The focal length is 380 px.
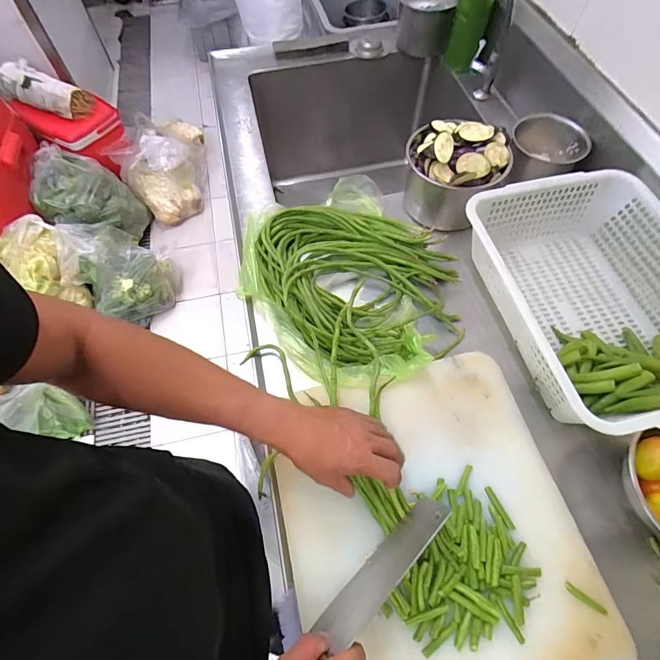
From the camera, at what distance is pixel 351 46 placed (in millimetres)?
1006

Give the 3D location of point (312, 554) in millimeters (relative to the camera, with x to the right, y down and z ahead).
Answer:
(-21, 273, 462)

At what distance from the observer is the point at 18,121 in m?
1.62

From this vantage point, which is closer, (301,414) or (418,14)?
(301,414)

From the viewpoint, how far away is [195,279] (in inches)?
66.54

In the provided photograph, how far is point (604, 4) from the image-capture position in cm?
69.6

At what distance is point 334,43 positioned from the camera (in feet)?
3.32

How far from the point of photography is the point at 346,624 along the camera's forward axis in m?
0.38

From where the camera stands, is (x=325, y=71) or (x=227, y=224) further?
(x=227, y=224)

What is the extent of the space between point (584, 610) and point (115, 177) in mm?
1972

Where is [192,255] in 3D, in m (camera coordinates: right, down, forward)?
(-0.628, -0.342, 1.738)

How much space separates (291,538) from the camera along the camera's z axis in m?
0.47

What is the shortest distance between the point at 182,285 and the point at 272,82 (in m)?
0.87

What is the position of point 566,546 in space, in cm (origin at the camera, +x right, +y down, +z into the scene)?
(28.2, 25.8, 45.3)

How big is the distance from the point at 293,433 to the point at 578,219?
632 millimetres

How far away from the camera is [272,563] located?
93.4cm

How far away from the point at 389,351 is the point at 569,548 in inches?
12.59

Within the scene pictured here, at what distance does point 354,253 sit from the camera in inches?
26.07

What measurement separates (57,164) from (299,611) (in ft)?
5.89

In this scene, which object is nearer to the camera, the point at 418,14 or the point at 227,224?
the point at 418,14

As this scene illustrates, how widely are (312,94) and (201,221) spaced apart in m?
0.93

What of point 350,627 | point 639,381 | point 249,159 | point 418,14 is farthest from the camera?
point 418,14

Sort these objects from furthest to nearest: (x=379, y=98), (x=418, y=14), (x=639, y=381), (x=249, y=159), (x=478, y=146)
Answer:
(x=379, y=98)
(x=418, y=14)
(x=249, y=159)
(x=478, y=146)
(x=639, y=381)
